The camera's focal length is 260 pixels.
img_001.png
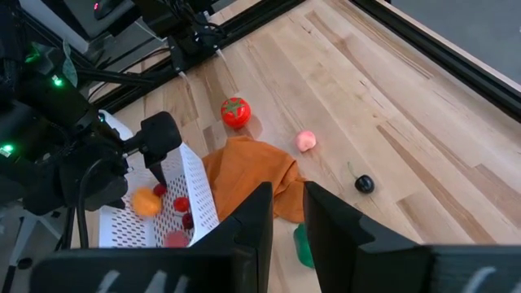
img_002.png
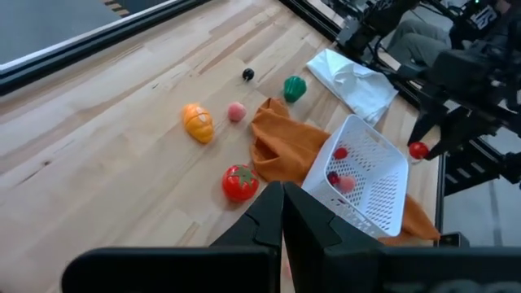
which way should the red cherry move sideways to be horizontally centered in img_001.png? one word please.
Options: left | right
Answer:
right
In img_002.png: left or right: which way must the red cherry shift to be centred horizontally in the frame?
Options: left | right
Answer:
left
